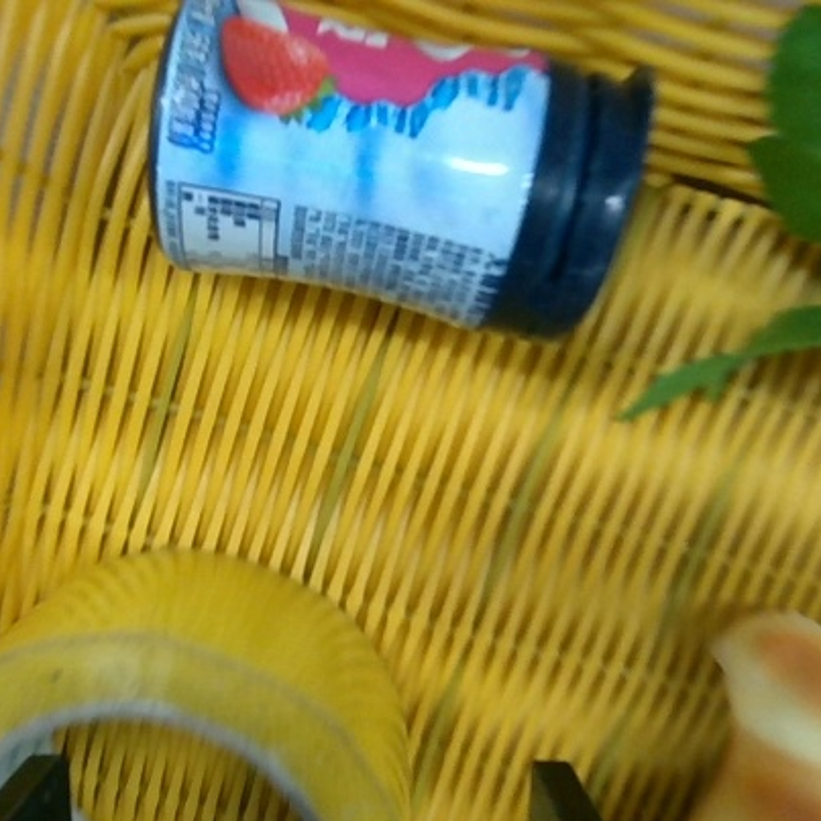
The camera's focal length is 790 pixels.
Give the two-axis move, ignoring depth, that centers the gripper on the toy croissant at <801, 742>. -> right by 10.8 centimeters and up by 0.4 centimeters
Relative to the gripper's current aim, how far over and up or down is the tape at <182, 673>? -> left by 2.3 centimeters and up by 2.6 centimeters
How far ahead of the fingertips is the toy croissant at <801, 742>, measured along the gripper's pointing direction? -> about 0.8 centimeters
